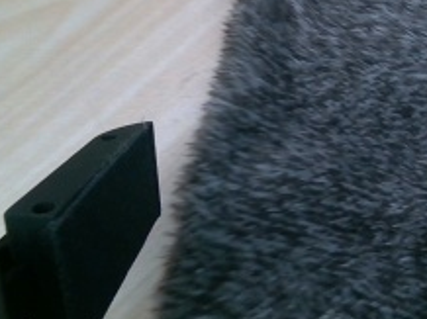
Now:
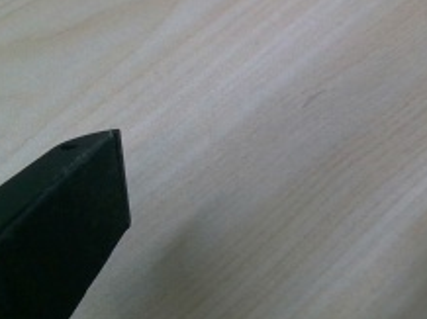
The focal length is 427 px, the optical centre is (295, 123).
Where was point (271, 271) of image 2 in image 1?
hidden
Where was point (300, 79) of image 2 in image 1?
[177, 64]
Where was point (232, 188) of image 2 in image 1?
hidden
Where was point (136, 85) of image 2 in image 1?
[31, 82]
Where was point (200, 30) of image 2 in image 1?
[90, 30]
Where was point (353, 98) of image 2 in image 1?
[223, 77]
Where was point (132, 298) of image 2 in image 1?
hidden
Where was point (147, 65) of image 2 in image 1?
[42, 64]
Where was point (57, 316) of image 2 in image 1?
on the gripper
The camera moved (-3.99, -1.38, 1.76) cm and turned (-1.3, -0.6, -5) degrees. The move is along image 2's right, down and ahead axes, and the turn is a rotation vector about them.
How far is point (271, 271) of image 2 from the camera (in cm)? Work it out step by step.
Same point in image 1: hidden, so can't triangulate
Depth: about 10.9 cm
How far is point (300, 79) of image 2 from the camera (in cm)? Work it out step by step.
Same point in image 1: (177, 64)
Lens distortion: small
With the camera's turn undone = (177, 64) rotated by (1.3, 0.6, 5) degrees = (187, 44)
Shift in x = 187 - 300 = -113 px
Pixels from centre = 187 - 295 = -108 px
Depth = (focal length * move right - pixels from centre * move ahead) / shift = (427 * (-3.99) - (-108) * 1.76) / (-113) = (-1703.73 - (-190.08)) / (-113) = -1513.65 / (-113) = 13.4 cm
